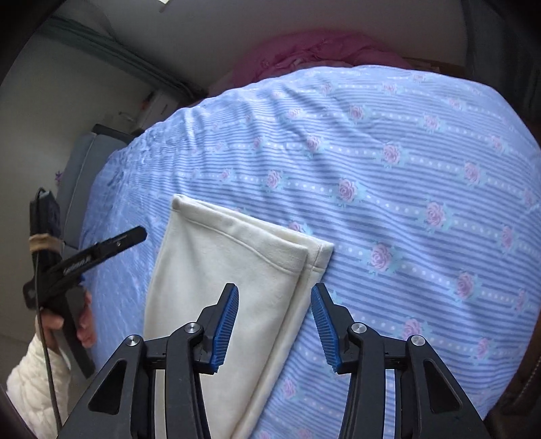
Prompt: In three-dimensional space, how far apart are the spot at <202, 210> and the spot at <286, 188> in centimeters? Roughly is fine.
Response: 12 cm

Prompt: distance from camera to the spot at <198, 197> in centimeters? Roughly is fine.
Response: 30 cm

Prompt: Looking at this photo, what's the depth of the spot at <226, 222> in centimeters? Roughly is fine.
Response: 25 cm

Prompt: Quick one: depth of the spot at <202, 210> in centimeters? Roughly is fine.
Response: 27 cm

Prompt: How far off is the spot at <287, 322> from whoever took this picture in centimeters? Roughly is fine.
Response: 18 cm

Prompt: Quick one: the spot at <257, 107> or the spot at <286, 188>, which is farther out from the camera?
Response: the spot at <257, 107>

